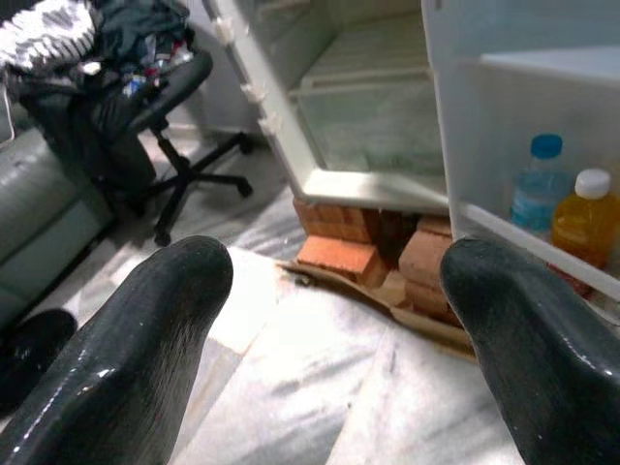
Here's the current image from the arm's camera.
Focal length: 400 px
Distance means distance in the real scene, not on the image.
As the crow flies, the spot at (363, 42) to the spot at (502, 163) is 46.9 cm.
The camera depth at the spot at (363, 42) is 83.0 cm.
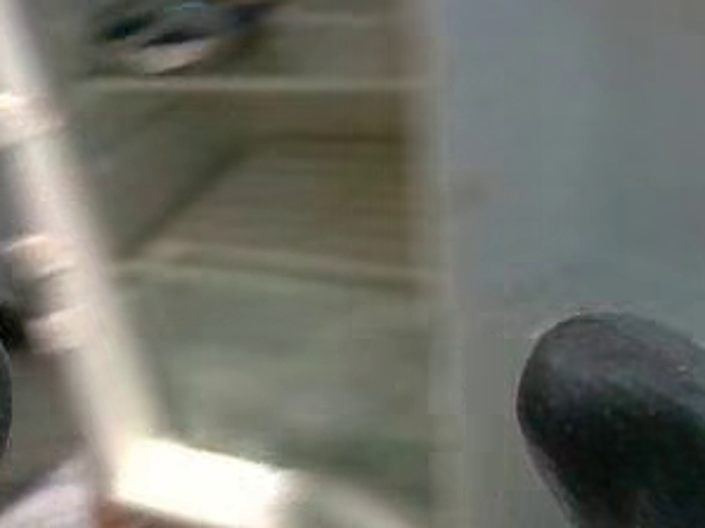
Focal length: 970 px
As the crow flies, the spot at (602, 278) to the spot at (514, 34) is 13.0 cm.
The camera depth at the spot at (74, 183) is 82.0 cm.
